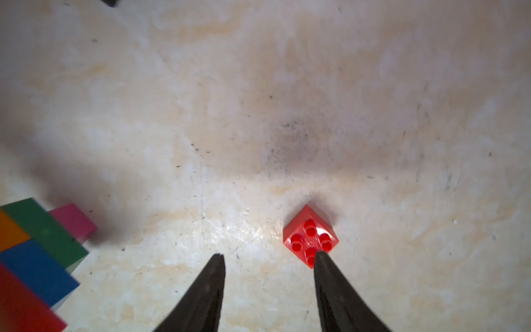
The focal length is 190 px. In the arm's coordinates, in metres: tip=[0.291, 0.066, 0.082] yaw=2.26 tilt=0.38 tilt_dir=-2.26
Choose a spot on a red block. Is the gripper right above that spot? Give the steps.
Red block: pixel (308, 236)
Spot straight below the gripper: (273, 216)
Offset right in the picture ≈ 0.028 m
Offset up in the picture ≈ -0.007 m
Picture right, in the arm's axes = (cos(yaw), sin(yaw)) = (cos(2.26), sin(2.26)) = (-0.636, 0.772)
Picture up, in the arm's axes = (-sin(yaw), cos(yaw)) = (-0.772, -0.636)
Move = offset right * picture right + offset up * picture up = 0.028 * (-0.636, 0.772) + (-0.007) * (-0.772, -0.636) = (-0.012, 0.026) m
Target = tip + move = (0.291, 0.066) + (-0.012, 0.026) = (0.279, 0.092) m
Length of the move = sqrt((-0.012)^2 + 0.026^2) = 0.029 m
Lined up (within 0.02 m)? 0.029 >= 0.02, so no
